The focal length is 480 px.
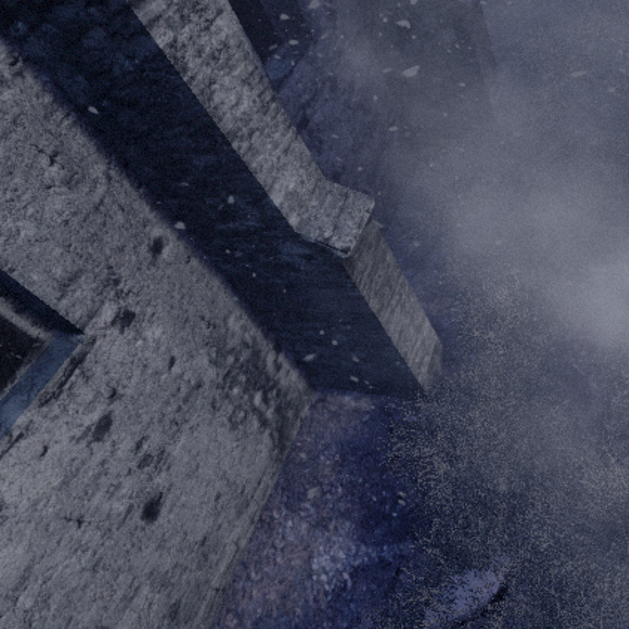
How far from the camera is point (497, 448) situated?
3.83m

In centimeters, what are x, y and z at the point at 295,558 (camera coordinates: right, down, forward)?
(-17, 224, 450)

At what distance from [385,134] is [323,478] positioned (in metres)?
4.84

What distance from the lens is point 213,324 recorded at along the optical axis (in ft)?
14.4

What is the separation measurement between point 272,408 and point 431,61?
199 inches

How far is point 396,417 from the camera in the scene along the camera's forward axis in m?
4.94

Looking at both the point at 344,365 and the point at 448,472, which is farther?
the point at 344,365

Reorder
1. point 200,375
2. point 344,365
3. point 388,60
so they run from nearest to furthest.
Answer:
point 200,375
point 344,365
point 388,60

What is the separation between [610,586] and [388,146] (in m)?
5.81

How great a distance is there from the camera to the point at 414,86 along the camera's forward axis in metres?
6.73

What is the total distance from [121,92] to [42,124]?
1.99ft

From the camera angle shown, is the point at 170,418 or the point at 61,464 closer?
the point at 61,464

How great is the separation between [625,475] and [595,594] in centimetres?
85

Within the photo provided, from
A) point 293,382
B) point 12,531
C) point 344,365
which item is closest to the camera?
point 12,531

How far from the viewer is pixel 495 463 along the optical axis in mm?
3937

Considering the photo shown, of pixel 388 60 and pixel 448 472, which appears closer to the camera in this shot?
pixel 448 472

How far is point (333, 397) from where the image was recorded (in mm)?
5478

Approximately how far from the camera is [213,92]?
2884 millimetres

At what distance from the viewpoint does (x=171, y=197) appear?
12.3ft

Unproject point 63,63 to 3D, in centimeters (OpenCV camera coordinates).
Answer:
(-159, -160, 299)

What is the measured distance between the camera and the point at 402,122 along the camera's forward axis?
7.27 metres

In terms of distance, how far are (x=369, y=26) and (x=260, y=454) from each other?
18.5 feet

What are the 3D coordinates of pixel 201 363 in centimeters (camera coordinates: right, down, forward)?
(-100, 43, 428)
